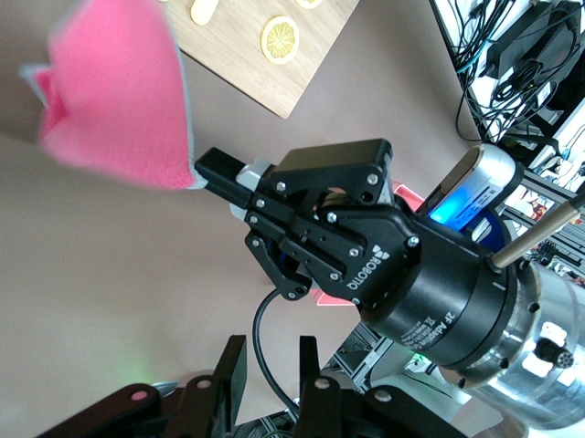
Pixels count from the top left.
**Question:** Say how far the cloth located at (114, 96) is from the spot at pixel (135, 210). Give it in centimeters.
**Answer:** Approx. 27.0 cm.

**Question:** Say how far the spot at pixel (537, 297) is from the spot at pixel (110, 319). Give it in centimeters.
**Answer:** Approx. 61.4 cm.

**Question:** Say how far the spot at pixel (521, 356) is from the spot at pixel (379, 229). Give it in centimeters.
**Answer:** Approx. 10.4 cm.

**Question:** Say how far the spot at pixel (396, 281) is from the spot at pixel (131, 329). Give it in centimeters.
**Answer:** Approx. 57.9 cm.

